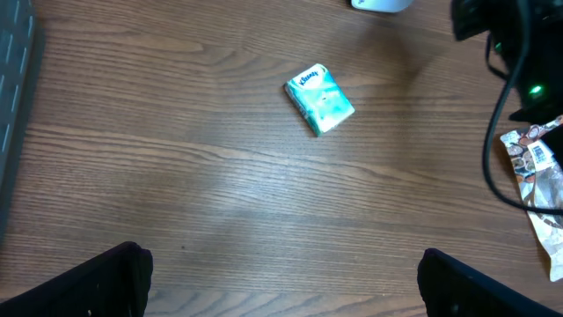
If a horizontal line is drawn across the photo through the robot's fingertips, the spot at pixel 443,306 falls below it.
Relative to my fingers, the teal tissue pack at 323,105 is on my right.
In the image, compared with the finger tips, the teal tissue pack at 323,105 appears higher.
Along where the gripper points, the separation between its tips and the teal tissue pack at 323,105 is 0.260 meters.
